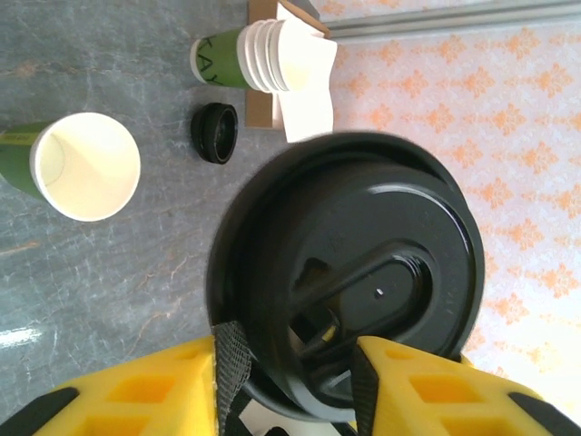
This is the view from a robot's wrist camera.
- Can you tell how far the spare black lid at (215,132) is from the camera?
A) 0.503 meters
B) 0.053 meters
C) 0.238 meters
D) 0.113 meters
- A) 0.503 meters
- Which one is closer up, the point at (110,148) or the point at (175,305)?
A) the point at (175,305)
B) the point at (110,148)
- B) the point at (110,148)
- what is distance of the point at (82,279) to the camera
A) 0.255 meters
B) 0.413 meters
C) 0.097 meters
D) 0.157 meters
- B) 0.413 meters
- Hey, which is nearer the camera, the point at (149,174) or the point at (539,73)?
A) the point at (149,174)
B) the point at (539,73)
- A) the point at (149,174)
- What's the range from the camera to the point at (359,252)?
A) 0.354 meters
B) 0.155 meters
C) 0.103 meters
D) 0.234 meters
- C) 0.103 meters
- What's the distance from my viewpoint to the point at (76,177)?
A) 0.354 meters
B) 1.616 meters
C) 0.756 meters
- A) 0.354 meters
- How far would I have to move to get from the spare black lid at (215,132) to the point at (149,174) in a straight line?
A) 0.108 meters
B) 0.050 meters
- A) 0.108 meters
